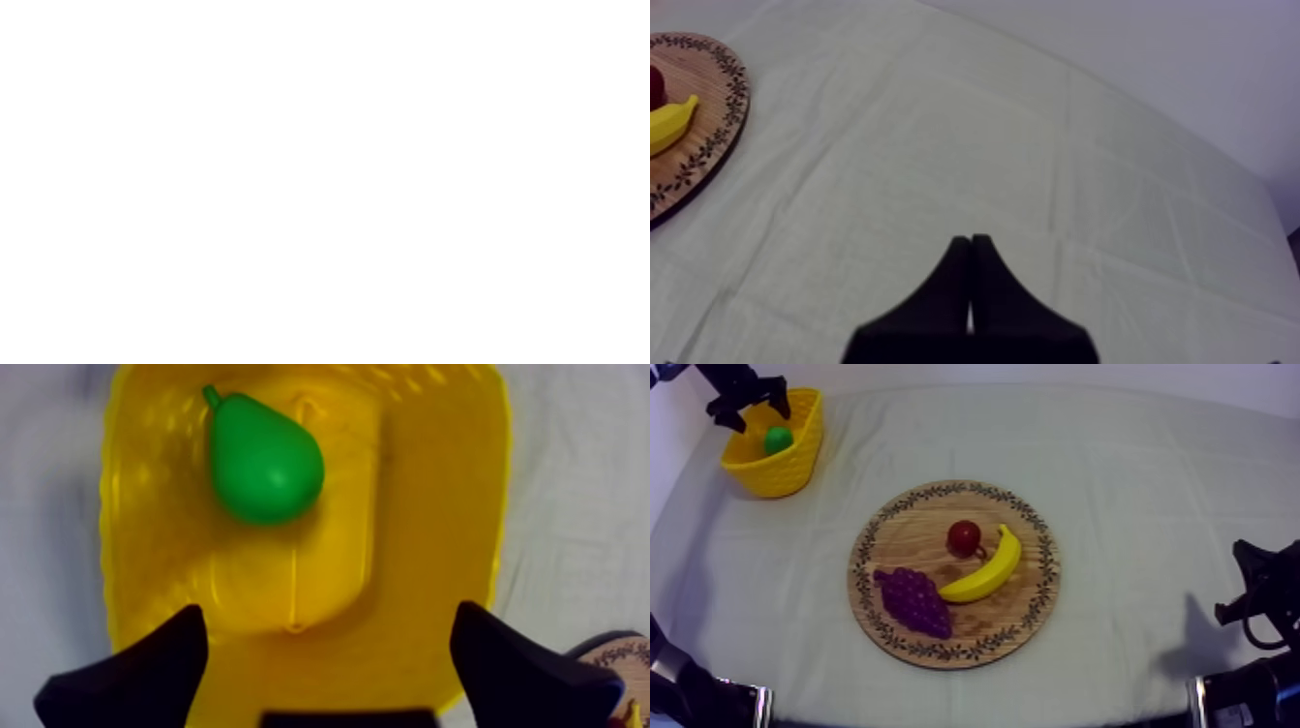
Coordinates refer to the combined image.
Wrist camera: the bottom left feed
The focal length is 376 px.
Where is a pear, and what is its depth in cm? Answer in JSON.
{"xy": [264, 458], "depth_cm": 18.7}
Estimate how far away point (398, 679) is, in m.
0.215
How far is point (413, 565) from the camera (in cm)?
23.7
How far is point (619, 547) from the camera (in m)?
0.292
